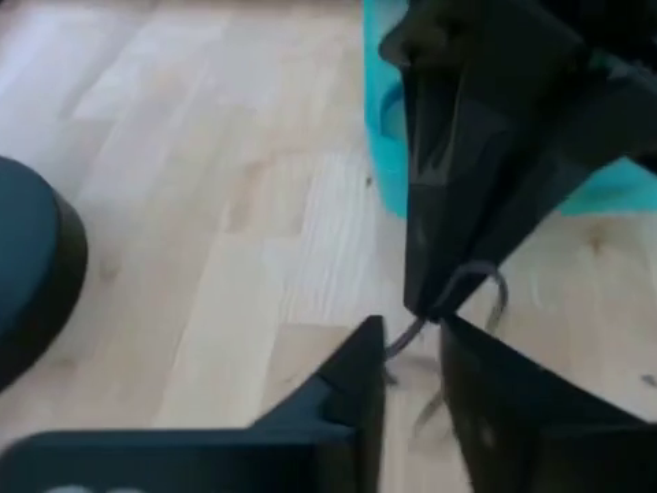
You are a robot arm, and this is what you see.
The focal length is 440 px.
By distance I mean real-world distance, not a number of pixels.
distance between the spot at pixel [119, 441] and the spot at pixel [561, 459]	5cm
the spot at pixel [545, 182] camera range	11cm
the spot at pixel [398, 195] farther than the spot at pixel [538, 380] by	16cm
